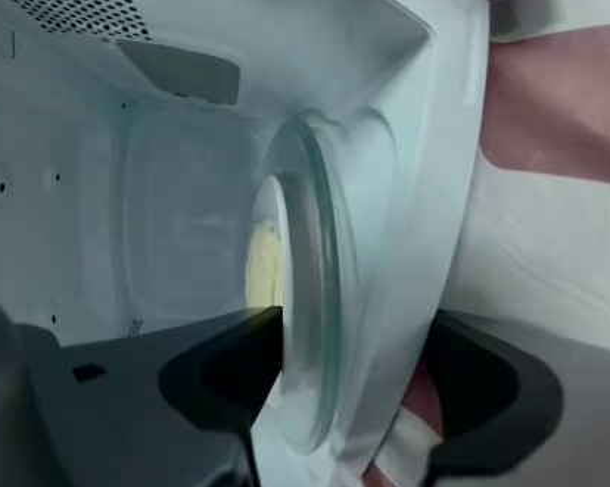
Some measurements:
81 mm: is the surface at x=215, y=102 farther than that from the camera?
Yes
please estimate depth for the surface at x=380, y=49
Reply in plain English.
51 mm from the camera.
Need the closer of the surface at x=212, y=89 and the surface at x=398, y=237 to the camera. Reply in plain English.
The surface at x=398, y=237 is closer to the camera.
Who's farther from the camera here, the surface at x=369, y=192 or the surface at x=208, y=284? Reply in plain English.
The surface at x=208, y=284.
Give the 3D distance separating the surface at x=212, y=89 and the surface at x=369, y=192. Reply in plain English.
Best guess: 148 mm.
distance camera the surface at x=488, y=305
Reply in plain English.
It's about 70 mm away.
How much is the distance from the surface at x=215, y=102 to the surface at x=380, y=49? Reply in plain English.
My estimate is 176 mm.
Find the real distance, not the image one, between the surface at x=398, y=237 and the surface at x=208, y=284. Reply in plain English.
Best guess: 303 mm.
